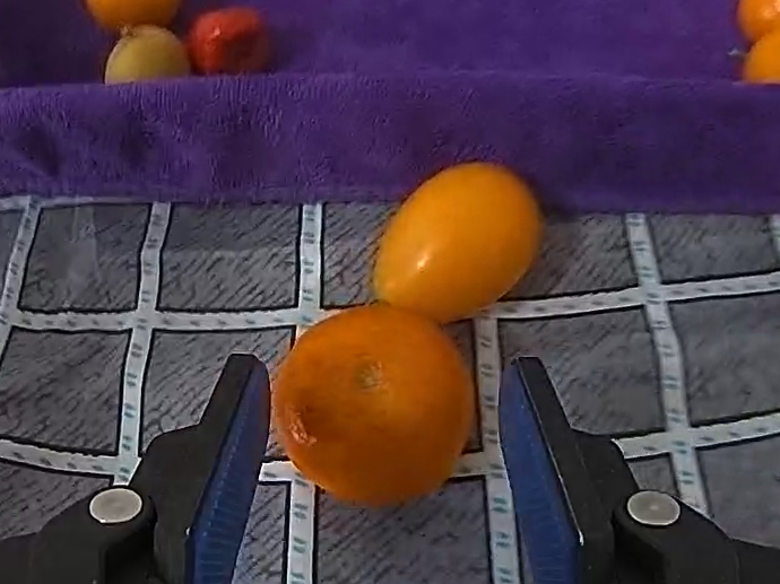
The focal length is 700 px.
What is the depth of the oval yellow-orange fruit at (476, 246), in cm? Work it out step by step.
Physical span ≈ 3.3 cm
Edge pixels: (390, 219), (533, 264)
Span in pixels = √((533 - 390)² + (264 - 219)²) = 150 px
Depth = focal length × physical span / span in pixels = 700 × 3.3 / 150 = 15.4 cm
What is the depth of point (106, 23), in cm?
20.8
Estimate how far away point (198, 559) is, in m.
0.072
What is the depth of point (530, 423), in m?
0.095
